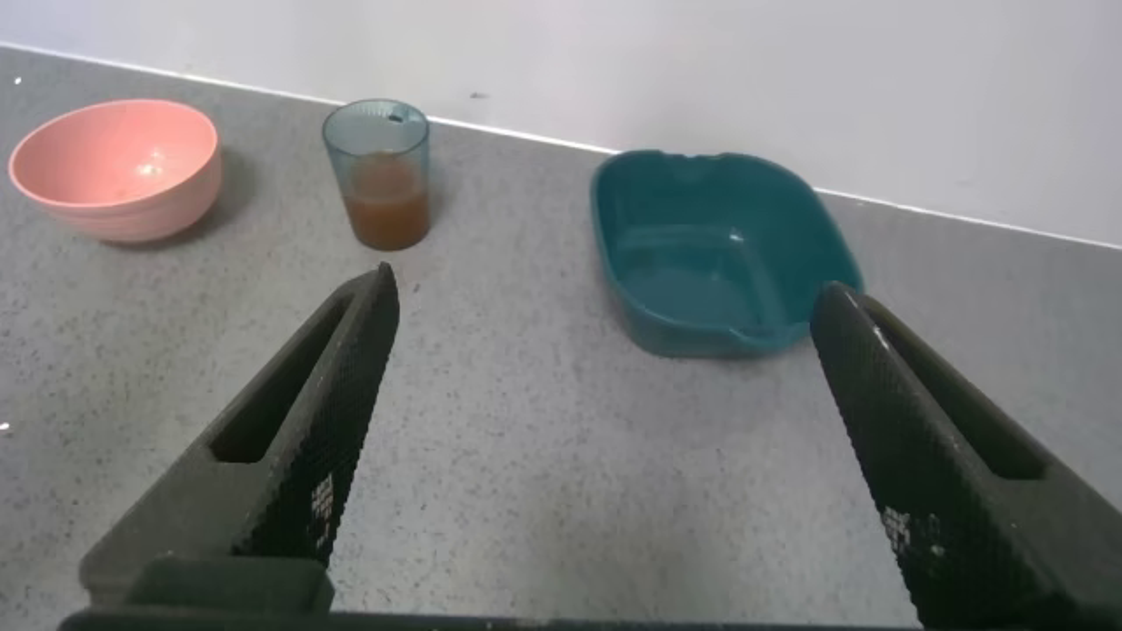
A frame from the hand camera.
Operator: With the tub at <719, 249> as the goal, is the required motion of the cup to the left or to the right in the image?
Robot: right
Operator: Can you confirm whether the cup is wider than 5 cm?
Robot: yes
